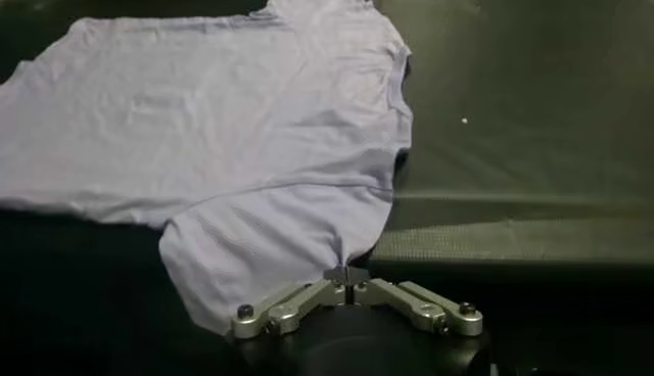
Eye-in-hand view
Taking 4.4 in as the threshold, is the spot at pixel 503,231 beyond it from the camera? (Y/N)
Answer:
Y.
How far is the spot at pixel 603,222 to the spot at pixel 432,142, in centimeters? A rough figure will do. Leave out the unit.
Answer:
16
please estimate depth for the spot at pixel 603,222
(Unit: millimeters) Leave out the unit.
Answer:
271
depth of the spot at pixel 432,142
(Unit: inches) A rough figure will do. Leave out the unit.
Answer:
14
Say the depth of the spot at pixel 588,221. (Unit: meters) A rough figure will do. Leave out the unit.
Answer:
0.27
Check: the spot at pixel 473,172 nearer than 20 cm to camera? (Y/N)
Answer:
N.
